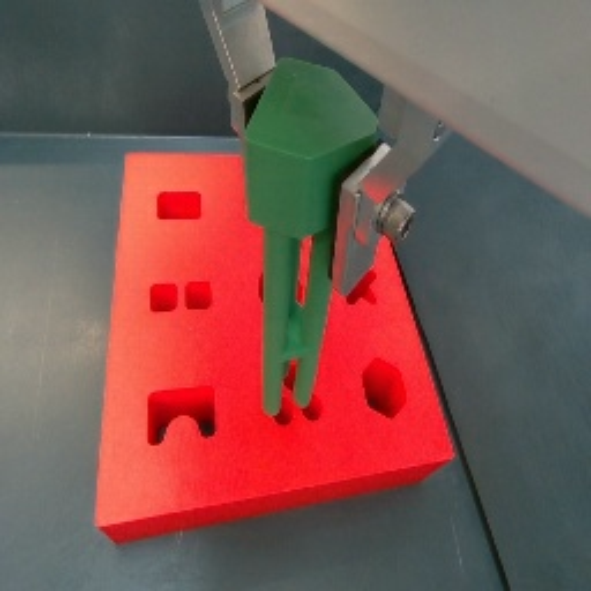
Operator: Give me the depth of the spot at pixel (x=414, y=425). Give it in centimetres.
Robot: 25.4
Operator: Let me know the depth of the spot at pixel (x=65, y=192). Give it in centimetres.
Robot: 34.7
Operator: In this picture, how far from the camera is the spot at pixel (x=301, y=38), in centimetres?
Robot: 38.9
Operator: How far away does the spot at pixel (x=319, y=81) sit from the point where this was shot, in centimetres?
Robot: 12.8
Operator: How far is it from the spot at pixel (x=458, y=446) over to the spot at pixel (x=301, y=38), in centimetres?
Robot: 34.4
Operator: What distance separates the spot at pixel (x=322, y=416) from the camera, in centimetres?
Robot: 24.5
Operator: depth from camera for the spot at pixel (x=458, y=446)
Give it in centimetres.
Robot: 30.7
